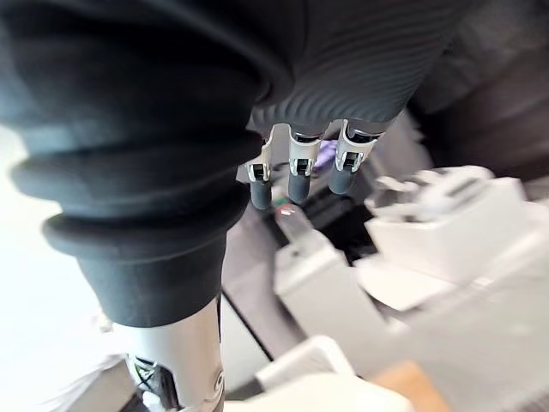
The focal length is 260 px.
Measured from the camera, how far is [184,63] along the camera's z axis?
46mm

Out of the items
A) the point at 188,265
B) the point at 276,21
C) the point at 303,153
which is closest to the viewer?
the point at 276,21

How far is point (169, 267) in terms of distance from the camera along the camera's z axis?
7.1cm

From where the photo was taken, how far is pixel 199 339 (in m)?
0.088

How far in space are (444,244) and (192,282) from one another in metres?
0.987

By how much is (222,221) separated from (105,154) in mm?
27

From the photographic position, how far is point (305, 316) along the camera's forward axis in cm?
85.0

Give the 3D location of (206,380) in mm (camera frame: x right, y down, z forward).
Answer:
(-24, 64, 101)

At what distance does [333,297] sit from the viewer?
85.2 cm

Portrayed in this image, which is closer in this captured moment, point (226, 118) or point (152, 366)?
point (226, 118)

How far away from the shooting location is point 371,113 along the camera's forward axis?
91 millimetres

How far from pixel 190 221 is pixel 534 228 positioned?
51.15 inches

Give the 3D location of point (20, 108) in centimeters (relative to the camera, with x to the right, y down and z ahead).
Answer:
(-4.6, -2.0, 4.7)

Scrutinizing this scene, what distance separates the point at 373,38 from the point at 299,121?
3.3 centimetres

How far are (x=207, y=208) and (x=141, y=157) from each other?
0.060 feet

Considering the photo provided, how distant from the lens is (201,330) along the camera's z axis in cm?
8.6

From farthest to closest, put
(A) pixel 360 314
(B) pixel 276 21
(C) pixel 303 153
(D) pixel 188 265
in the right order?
(A) pixel 360 314 > (C) pixel 303 153 > (D) pixel 188 265 > (B) pixel 276 21

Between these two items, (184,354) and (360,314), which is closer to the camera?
(184,354)

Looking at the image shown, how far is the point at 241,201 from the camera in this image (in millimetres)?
68

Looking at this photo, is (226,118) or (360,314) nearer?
(226,118)

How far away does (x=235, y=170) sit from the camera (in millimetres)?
67

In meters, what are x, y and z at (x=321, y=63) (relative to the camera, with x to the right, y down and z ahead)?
(0.014, -0.039, 0.066)

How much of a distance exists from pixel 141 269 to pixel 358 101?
83 millimetres
